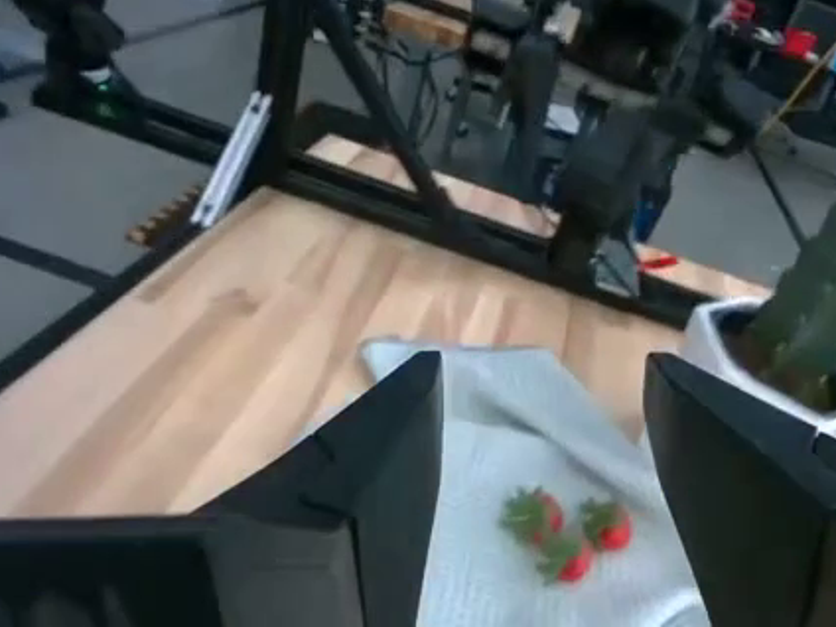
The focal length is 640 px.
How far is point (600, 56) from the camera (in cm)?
37.1
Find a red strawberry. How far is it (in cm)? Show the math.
Pixel: (531, 509)
Edges: (513, 496), (550, 534)
Size in pixels = √((550 − 513)² + (534 − 496)²) = 53 px
Real size ≈ 3.7 cm
Distance = focal length × real size ÷ size in pixels = 640 × 3.7 ÷ 53 = 44.7 cm
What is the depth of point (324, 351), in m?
0.536
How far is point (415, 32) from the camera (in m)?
1.630
